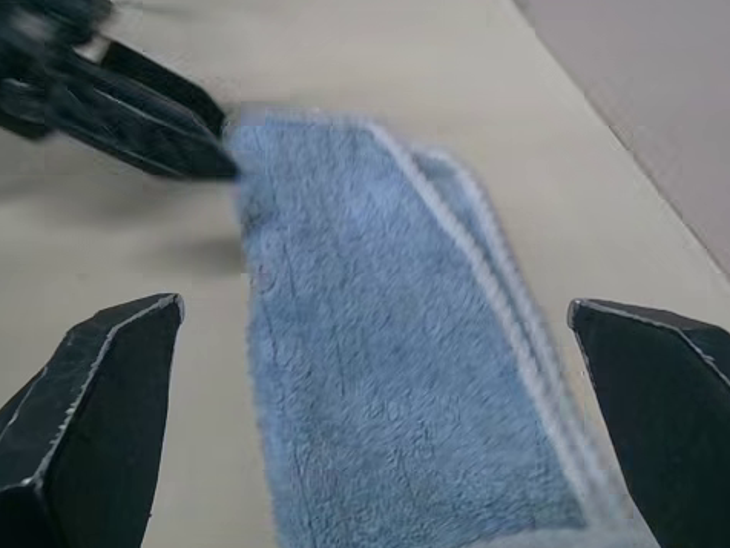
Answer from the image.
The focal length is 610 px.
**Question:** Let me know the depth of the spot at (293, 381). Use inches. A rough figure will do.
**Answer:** approx. 8 in

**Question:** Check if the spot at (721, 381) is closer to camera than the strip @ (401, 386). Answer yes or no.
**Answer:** yes

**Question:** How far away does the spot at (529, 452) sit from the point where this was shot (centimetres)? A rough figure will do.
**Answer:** approx. 21 cm

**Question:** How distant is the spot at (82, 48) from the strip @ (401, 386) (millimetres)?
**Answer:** approx. 171 mm

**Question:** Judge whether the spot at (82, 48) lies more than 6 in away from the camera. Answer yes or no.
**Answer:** yes

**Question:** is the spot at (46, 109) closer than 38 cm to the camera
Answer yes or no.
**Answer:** yes

